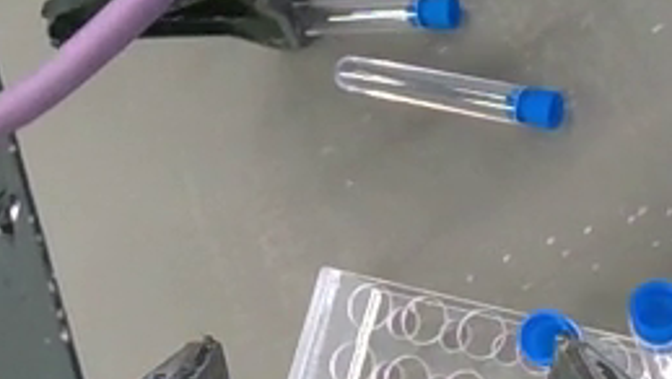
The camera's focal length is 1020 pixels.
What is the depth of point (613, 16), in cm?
34.8
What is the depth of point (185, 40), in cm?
42.0
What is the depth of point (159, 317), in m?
0.39
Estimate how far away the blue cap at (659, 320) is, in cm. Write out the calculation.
Real size ≈ 1.5 cm
Edges: (659, 281), (659, 349)
Size in the image = 349 - 281 = 68 px
Depth = focal length * real size / size in the image = 1020 * 1.5 / 68 = 22.5 cm
